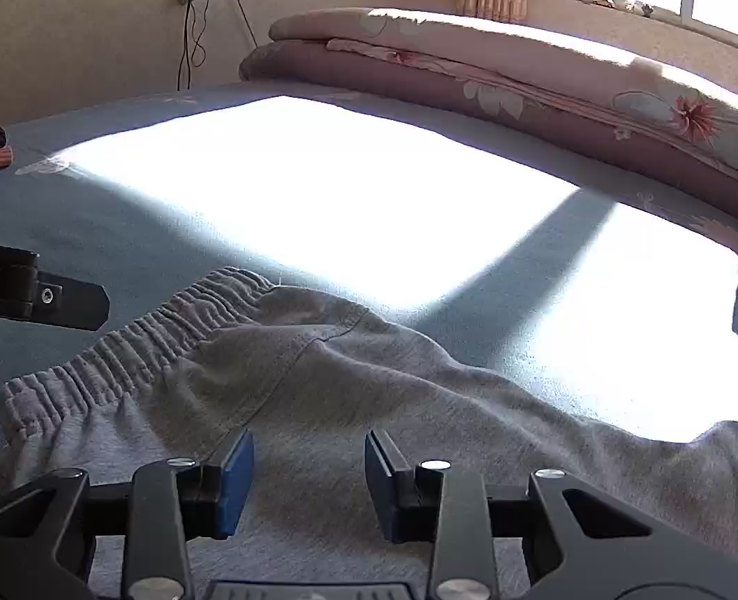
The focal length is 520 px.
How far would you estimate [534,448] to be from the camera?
221 mm

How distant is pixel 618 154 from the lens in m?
0.817

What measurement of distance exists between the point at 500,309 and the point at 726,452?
194 millimetres

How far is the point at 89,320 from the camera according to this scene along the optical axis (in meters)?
0.170

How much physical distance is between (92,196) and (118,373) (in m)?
0.363

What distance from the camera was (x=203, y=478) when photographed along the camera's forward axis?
0.301 feet

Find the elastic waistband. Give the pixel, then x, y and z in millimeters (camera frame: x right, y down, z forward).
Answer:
(134, 358), at (-109, 27, 226)

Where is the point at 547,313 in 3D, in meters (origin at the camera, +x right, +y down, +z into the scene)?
(0.136, 0.009, 0.379)

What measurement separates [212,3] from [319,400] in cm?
177.2

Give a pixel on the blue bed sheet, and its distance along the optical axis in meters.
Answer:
(120,218), 0.452 meters

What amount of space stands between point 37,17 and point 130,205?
1.155 meters

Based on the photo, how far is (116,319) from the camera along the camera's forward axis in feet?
1.051

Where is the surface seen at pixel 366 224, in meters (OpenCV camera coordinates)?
(-0.002, -0.069, 0.477)

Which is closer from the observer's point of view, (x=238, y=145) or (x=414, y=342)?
(x=414, y=342)

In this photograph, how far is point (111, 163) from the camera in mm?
590

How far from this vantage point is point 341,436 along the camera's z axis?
0.208 meters

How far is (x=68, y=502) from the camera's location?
0.068 metres

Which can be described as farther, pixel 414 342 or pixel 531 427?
pixel 414 342
